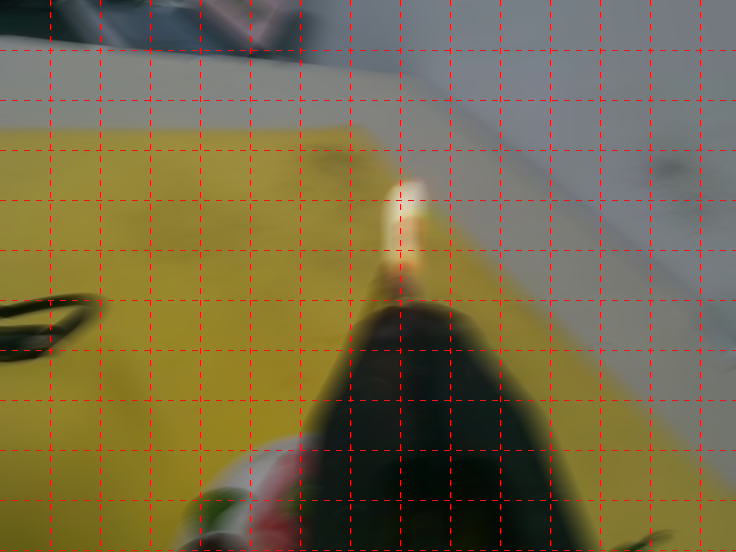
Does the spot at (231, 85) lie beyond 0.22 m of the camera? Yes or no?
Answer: yes
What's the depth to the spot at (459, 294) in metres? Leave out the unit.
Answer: 0.366
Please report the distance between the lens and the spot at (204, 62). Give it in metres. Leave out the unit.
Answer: 0.559
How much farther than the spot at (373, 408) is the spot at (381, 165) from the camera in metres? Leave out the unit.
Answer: 0.416
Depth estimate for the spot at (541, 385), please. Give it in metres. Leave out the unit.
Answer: 0.326
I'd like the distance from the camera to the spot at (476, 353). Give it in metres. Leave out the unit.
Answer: 0.076
